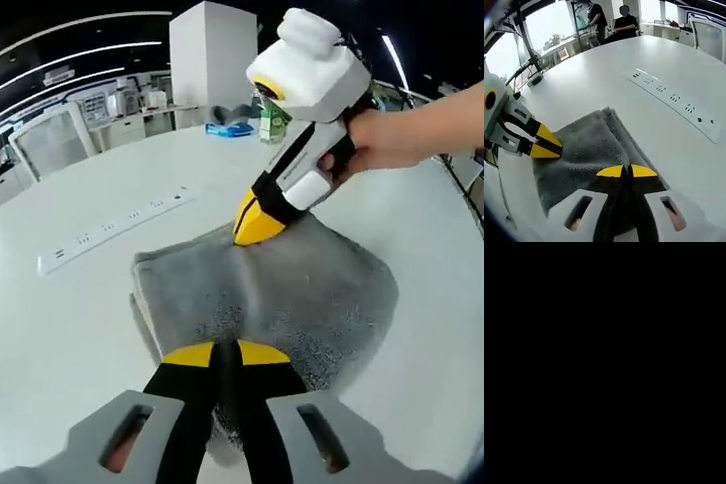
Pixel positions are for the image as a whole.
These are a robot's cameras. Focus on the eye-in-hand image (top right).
- Using depth, how far is the desk at (x=608, y=65) from the power strip at (x=673, y=100)? Reply in plain English.
- Somewhere around 26.2 centimetres.
- whether the desk at (x=608, y=65) is farther from the viewer than the power strip at (x=673, y=100)
- yes
- Not the pixel distance, the real one: how far is the spot at (x=545, y=93) from the spot at (x=613, y=179)? Reply in plain English.
- 38.4 centimetres or so.
- Need depth of the spot at (x=630, y=37) from the camera. Reply in plain English.
- 145.3 centimetres or so.
